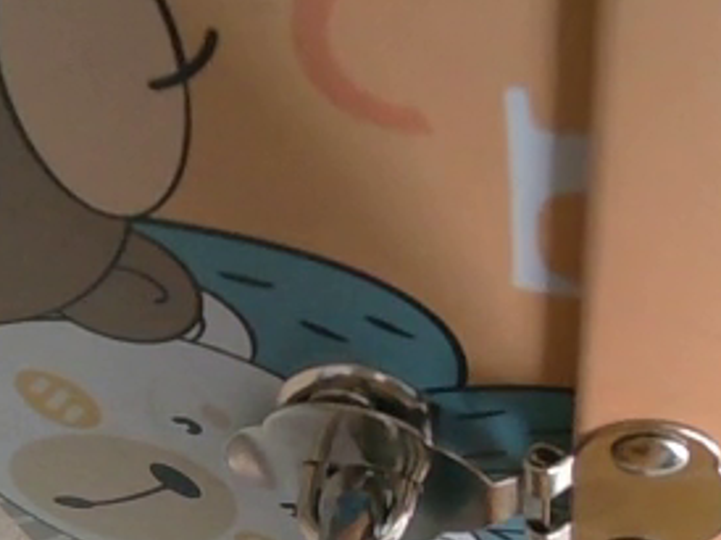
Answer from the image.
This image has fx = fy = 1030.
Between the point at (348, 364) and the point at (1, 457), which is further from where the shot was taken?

the point at (1, 457)

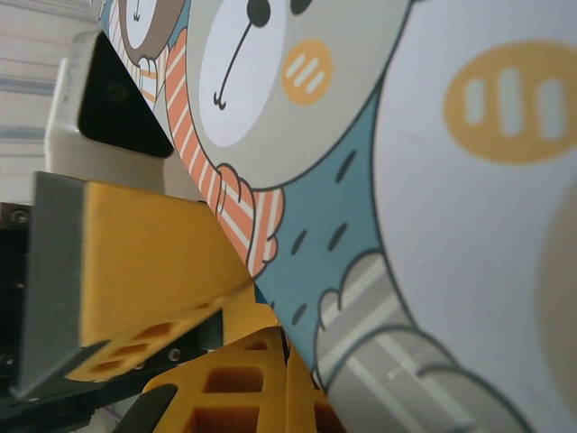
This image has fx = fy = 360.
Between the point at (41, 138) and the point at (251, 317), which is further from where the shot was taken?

the point at (41, 138)

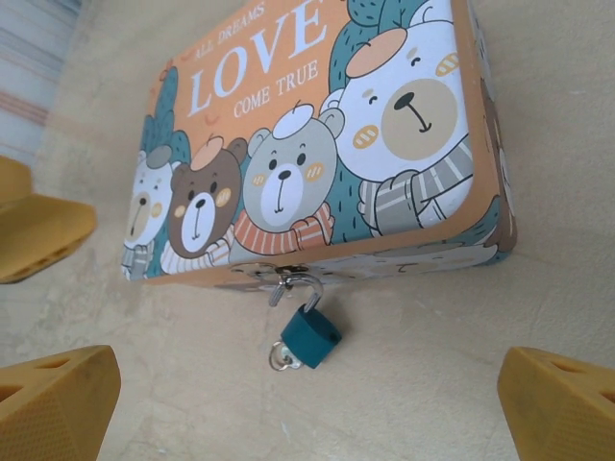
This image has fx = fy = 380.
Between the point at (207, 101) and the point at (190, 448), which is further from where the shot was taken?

the point at (190, 448)

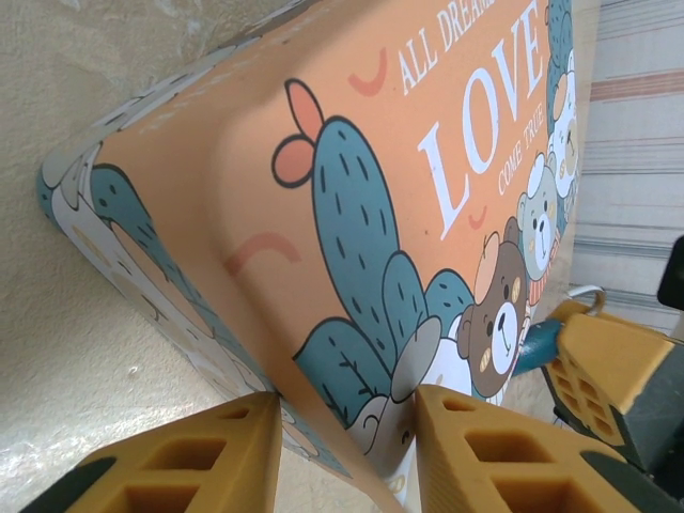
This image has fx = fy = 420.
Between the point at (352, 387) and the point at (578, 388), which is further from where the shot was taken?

the point at (578, 388)

